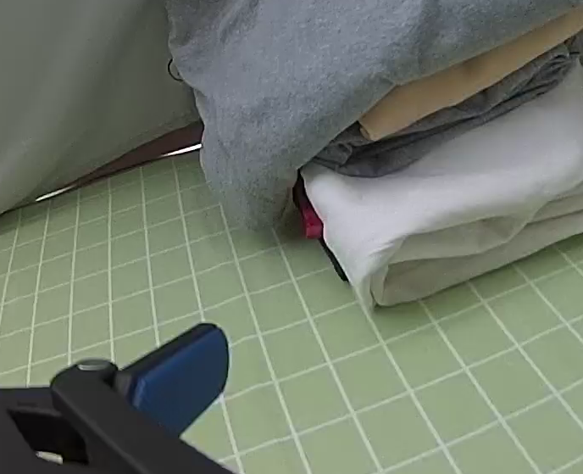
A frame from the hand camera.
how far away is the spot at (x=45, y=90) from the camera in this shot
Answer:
About 0.590 m.
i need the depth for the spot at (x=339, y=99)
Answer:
About 0.417 m.
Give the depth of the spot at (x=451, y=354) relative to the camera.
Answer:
About 0.400 m.
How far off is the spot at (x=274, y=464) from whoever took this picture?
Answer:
About 0.366 m.
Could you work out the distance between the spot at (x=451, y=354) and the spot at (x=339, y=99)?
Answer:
About 0.186 m.
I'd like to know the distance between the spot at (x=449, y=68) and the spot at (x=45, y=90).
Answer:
About 0.403 m.
